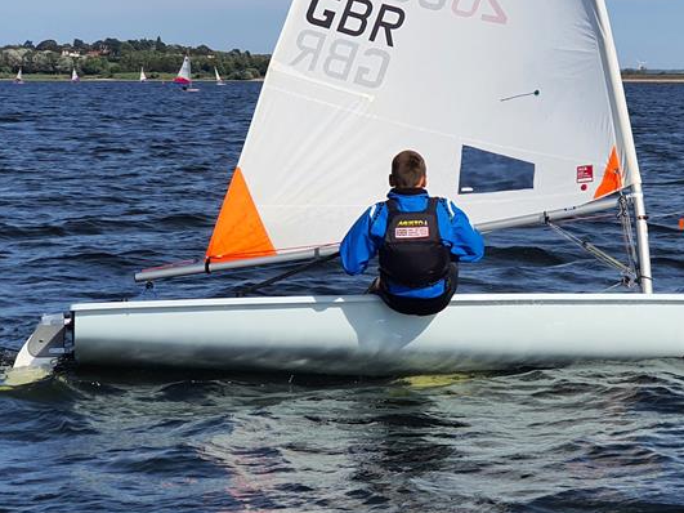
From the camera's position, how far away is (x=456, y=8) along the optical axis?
16.1 metres

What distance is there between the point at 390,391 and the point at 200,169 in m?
32.3

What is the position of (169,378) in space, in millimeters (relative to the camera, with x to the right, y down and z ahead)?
(-1057, 745, 15851)

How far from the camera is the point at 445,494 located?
39.2ft

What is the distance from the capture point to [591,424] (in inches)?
559

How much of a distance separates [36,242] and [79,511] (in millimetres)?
16559

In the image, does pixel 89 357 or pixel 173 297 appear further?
pixel 173 297

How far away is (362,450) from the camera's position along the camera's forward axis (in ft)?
43.5

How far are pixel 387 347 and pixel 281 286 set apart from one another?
821cm

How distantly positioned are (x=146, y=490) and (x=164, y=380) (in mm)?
3653

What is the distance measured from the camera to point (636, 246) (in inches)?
689

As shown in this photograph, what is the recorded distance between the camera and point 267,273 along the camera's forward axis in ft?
85.1

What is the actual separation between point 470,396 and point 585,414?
930mm

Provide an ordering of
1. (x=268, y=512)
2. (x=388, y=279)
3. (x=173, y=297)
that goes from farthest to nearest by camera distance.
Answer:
(x=173, y=297)
(x=388, y=279)
(x=268, y=512)

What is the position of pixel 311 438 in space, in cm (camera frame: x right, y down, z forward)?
(-16, 96, 1365)

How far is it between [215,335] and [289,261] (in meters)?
1.17

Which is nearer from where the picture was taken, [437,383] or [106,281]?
[437,383]

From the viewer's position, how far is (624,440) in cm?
1375

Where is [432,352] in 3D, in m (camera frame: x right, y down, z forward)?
(0.54, 0.58, 15.54)

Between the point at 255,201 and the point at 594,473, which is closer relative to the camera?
the point at 594,473

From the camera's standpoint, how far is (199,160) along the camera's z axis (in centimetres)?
5179

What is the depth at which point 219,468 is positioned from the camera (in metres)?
12.8

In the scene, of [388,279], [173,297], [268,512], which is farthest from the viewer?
[173,297]
